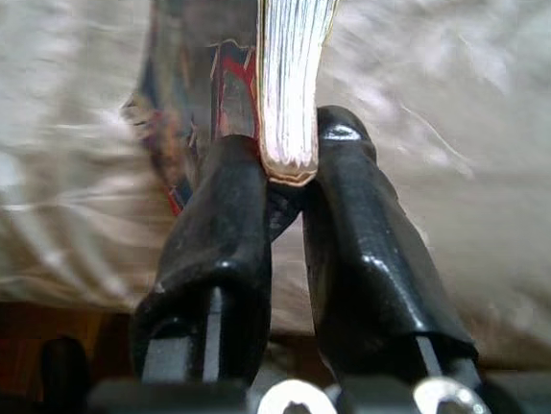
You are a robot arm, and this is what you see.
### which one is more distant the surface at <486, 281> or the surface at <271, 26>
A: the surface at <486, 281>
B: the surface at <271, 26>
A

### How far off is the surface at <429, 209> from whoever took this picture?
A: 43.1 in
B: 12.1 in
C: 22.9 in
B

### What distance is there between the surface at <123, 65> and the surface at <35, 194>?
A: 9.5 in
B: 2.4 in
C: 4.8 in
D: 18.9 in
C

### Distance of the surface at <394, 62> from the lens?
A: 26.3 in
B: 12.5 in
B

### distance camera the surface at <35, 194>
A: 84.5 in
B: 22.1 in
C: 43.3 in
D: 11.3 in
D

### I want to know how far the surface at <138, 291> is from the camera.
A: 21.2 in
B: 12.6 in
B

